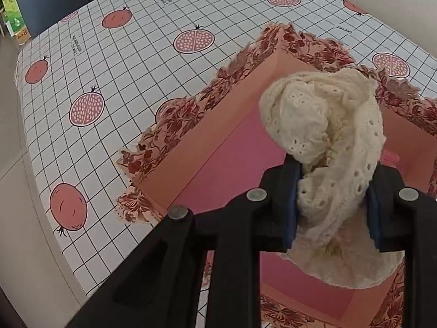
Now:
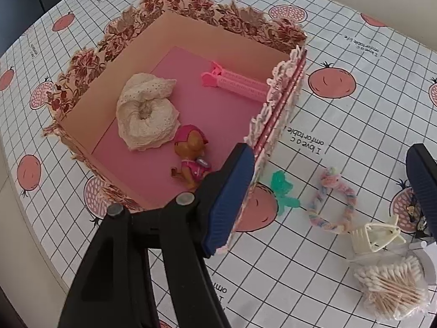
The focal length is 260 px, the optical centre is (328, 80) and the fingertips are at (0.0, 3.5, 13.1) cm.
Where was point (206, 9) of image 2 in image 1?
[341, 64]
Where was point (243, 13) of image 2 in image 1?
[392, 83]
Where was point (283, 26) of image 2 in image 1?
[435, 106]
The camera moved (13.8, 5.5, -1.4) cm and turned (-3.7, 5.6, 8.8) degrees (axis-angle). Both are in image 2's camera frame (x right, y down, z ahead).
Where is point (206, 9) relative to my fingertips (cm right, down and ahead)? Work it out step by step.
Same point in image 1: (341, 64)
Lens distortion: too large to triangulate
Depth by eye ≈ 29.6 cm
Right of the camera ≈ -15.6 cm
Down from the camera ≈ -9.2 cm
From the fingertips = (right, down, depth) − fingertips = (-15.6, -9.2, 29.6) − (0.0, 3.5, 13.1) = (-15.6, -12.7, 16.5) cm
Would closing now pinch that exact spot? no
